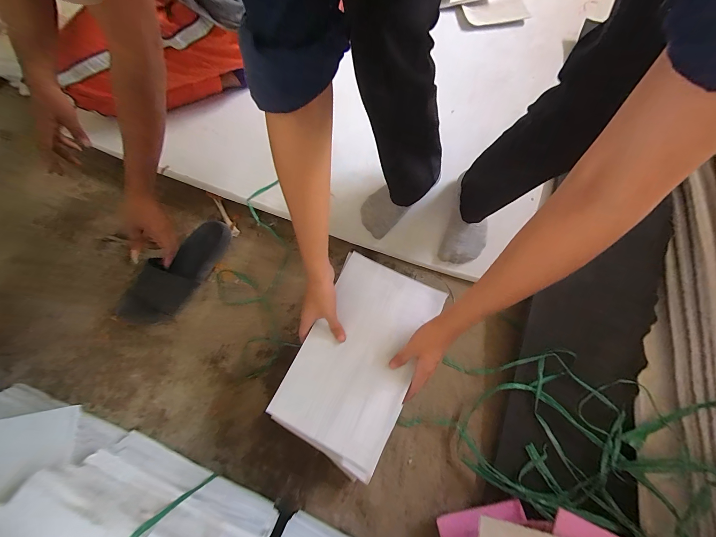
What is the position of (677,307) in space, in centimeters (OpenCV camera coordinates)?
(55.8, 6.9, 52.6)

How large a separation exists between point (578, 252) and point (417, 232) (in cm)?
45.4

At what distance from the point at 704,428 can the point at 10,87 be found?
6.329 feet

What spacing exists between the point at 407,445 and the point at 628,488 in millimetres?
329

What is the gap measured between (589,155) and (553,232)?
6.1 centimetres

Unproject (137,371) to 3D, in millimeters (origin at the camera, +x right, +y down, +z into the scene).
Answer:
(-446, 208, 611)

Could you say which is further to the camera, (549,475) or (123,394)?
(123,394)

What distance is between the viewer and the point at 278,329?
632 mm

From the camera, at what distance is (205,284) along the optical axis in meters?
0.672

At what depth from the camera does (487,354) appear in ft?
1.883

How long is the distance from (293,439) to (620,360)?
1.914 ft

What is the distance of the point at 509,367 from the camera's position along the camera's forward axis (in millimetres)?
542

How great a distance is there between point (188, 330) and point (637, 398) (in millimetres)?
830

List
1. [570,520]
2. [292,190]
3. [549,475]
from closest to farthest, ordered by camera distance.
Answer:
1. [292,190]
2. [570,520]
3. [549,475]

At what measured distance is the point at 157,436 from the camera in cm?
55.6

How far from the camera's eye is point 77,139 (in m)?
0.700

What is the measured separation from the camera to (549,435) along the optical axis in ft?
1.618

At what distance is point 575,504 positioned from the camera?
45.5 cm

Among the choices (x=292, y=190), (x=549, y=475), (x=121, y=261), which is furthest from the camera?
(x=121, y=261)

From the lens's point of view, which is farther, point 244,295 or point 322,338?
point 244,295

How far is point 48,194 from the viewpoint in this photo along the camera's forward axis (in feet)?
2.635

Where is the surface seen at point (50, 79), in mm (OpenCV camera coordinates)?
(-648, -398, 637)
